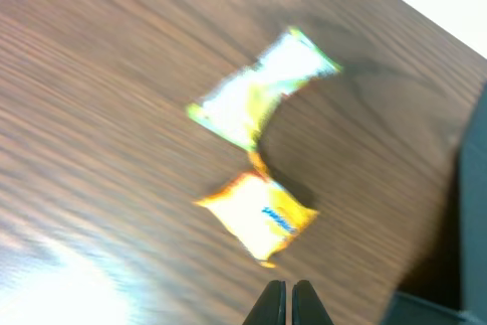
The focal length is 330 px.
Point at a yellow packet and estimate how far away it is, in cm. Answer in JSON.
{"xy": [261, 214], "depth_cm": 24.2}
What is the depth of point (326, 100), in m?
0.296
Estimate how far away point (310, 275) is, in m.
0.276
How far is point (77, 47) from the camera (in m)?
0.246
